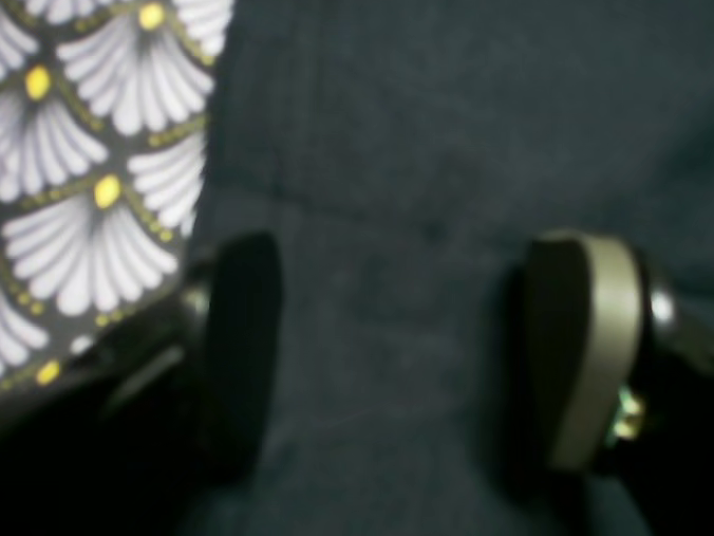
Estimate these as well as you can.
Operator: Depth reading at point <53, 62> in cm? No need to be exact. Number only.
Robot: 14
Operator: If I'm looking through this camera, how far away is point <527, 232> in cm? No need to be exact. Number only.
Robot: 12
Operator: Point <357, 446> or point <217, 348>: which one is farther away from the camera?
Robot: point <357, 446>
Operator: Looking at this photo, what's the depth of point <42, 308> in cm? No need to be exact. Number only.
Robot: 12
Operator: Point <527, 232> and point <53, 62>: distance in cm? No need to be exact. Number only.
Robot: 11
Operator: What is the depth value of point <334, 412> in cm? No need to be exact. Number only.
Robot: 11
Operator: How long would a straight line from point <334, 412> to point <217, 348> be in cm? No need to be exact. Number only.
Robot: 4
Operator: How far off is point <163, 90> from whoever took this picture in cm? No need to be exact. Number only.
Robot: 13
